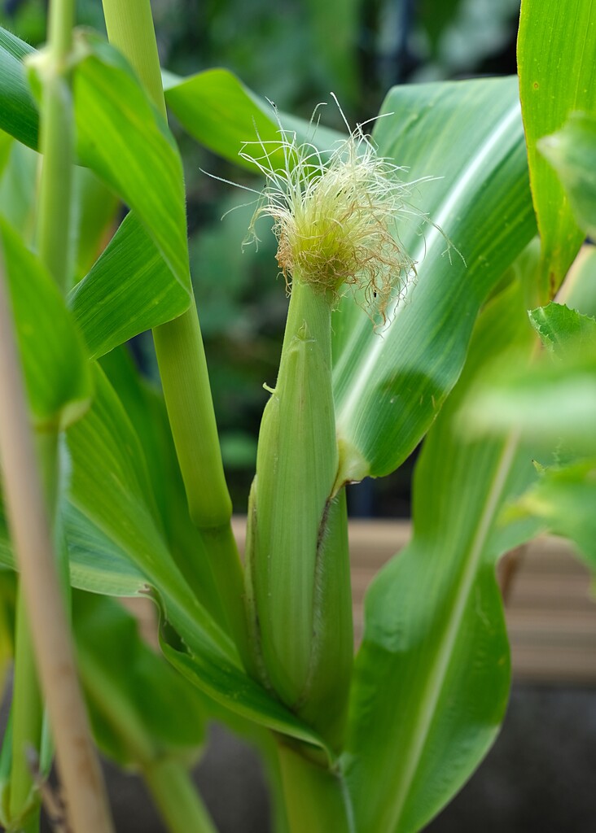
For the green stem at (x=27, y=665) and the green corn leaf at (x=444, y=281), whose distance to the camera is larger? The green corn leaf.
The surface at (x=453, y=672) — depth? 63.4 centimeters.
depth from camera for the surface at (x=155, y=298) 49.3 centimeters.
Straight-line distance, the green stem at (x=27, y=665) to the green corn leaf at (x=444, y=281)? 28.1 centimeters.
